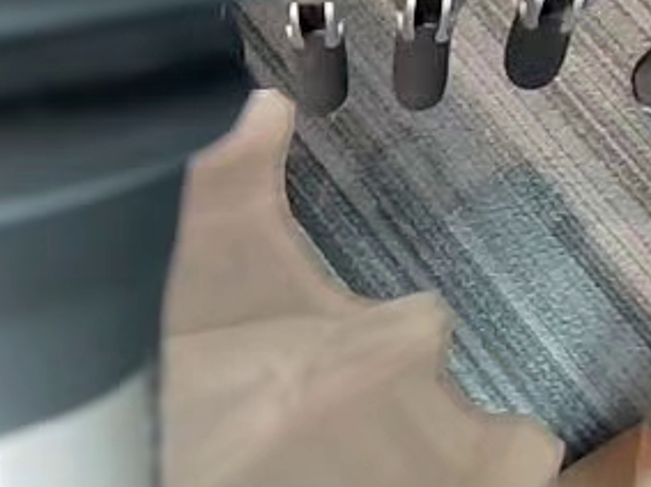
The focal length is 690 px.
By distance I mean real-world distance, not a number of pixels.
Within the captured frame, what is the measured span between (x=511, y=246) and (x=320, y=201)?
0.602ft

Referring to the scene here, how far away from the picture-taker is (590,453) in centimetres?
62.2

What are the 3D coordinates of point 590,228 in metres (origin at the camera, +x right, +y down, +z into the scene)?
(0.226, -0.013, 0.595)

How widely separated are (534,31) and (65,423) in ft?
0.453

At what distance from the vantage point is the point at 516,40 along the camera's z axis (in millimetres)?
169

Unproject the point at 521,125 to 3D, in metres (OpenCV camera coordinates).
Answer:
(0.171, -0.104, 0.600)

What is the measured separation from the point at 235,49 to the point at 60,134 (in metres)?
0.021

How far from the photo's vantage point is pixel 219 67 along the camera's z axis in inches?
2.44

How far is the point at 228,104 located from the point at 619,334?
606 millimetres

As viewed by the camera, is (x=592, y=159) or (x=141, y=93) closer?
(x=141, y=93)

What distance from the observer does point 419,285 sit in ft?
2.144

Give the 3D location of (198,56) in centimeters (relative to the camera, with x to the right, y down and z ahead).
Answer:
(-1.1, -1.7, 6.1)

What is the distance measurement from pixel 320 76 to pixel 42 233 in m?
0.132

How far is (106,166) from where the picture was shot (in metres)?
0.056

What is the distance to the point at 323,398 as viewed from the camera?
0.317 m

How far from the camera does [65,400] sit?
0.063 metres

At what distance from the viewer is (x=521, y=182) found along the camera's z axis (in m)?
0.608

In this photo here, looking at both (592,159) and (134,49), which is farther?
(592,159)

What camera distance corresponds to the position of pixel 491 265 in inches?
24.77
